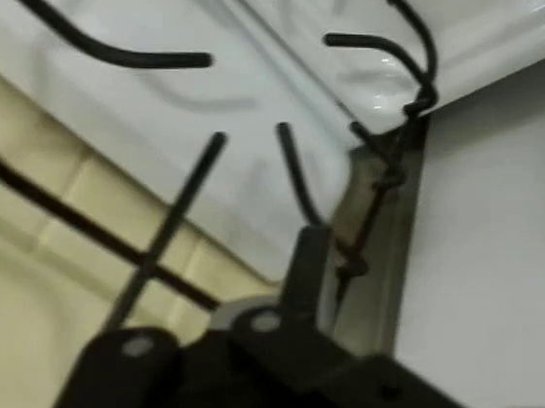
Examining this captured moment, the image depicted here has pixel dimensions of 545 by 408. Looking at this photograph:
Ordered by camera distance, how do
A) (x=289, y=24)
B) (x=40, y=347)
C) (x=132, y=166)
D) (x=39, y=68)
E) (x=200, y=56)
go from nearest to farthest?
(x=200, y=56) → (x=40, y=347) → (x=39, y=68) → (x=132, y=166) → (x=289, y=24)

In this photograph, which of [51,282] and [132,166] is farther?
[132,166]

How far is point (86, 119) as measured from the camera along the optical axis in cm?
40.1

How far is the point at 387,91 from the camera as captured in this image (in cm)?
47.0

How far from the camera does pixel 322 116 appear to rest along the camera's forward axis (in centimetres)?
48.7

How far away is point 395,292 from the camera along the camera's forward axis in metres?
0.482

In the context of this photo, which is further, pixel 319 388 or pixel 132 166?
pixel 132 166

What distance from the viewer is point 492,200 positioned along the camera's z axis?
467 mm

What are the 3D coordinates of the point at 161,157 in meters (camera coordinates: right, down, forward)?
(-0.060, -0.026, 0.412)

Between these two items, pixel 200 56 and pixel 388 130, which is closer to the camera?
pixel 200 56

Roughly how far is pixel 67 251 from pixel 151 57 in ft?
0.434

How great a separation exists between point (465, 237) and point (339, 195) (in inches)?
3.53

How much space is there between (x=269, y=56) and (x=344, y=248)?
0.479ft

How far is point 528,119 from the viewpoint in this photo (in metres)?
0.478

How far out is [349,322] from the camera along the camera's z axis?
45.6cm

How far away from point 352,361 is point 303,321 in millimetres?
20

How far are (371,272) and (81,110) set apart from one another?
212 millimetres

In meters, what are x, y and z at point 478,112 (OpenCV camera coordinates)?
(0.154, -0.069, 0.519)

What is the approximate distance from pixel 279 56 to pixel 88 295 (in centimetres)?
19.0

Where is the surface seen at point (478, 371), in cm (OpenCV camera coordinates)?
(11.9, 9.7, 40.4)

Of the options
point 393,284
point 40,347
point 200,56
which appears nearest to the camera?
point 200,56

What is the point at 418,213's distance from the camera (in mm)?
513

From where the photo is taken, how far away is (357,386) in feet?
0.303
